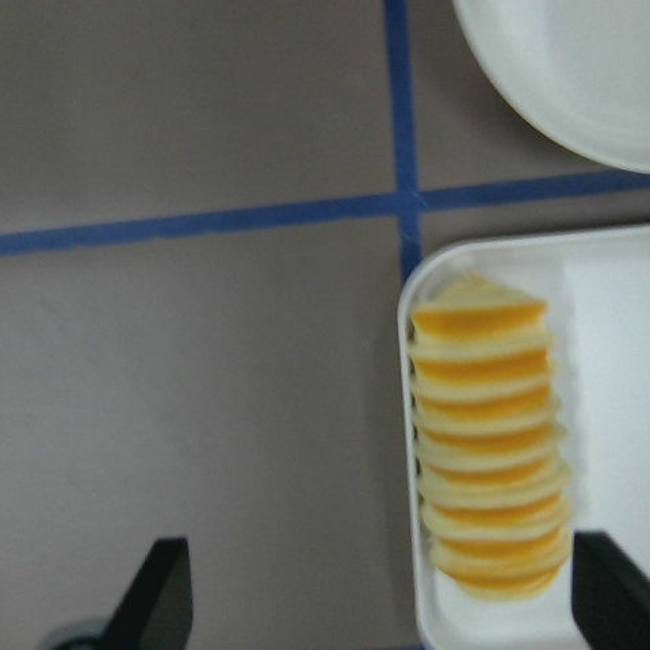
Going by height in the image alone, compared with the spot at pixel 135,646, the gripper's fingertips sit higher.
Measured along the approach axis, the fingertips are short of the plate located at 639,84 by 0.132 meters.
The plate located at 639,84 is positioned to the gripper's right.
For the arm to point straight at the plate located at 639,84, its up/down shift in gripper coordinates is 0.149 meters up.
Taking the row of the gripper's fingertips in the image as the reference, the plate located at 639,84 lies above it.
